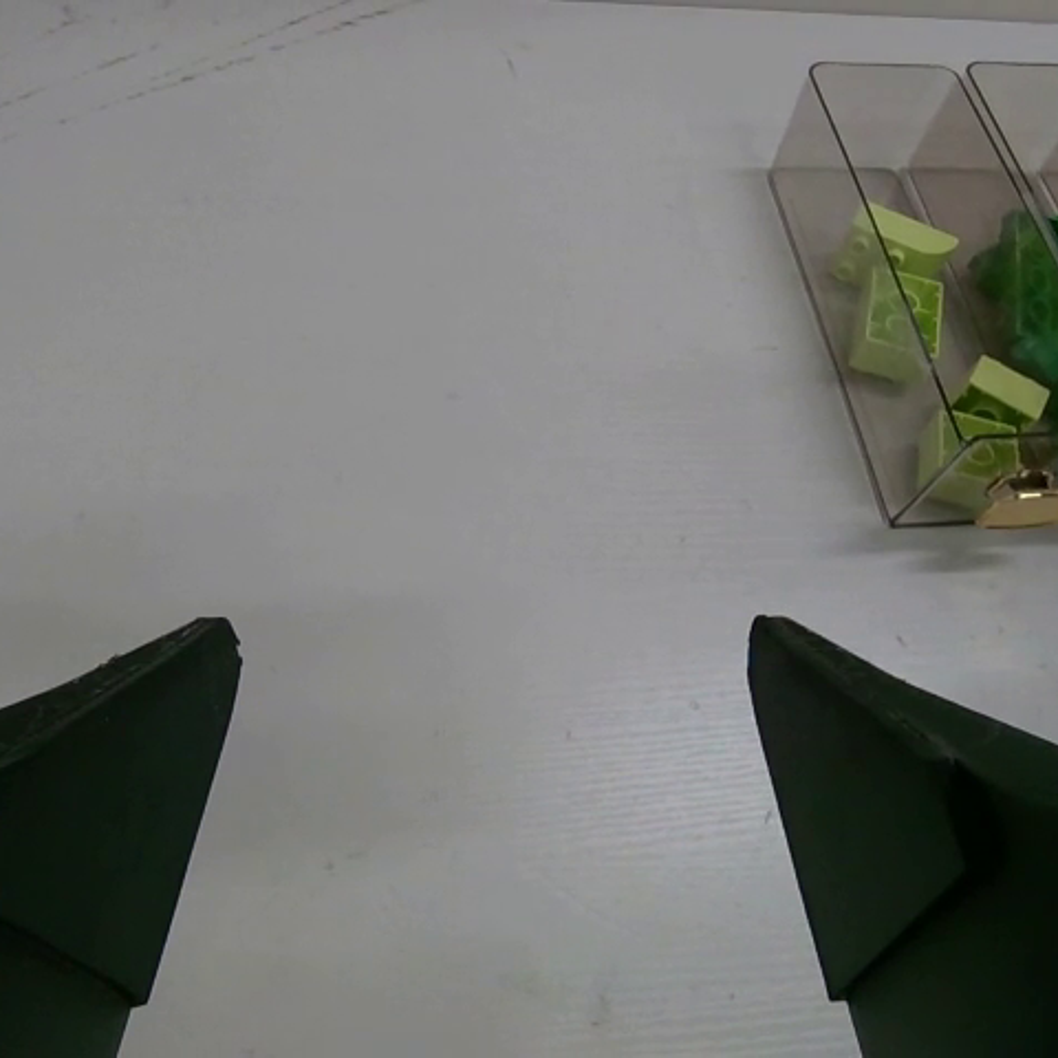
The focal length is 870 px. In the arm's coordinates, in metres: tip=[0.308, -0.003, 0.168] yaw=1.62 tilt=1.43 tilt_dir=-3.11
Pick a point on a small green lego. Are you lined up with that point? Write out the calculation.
Small green lego: pixel (1001, 395)
Going straight down, the gripper lands at: (462, 835)
Gap right in the image ≈ 0.221 m
Gap up in the image ≈ 0.173 m
Image right, in the arm's axes = (cos(yaw), sin(yaw)) = (cos(1.62), sin(1.62)) = (-0.049, 0.999)
Image up, in the arm's axes = (-sin(yaw), cos(yaw)) = (-0.999, -0.049)
Move = gap right × image right + gap up × image up = 0.221 × (-0.049, 0.999) + 0.173 × (-0.999, -0.049) = (-0.184, 0.212) m
Target = tip + move = (0.308, -0.003) + (-0.184, 0.212) = (0.124, 0.209) m
Distance to move = √((-0.184)² + 0.212²) = 0.281 m
Lined up (within 0.02 m)? 0.281 ≥ 0.02, so no
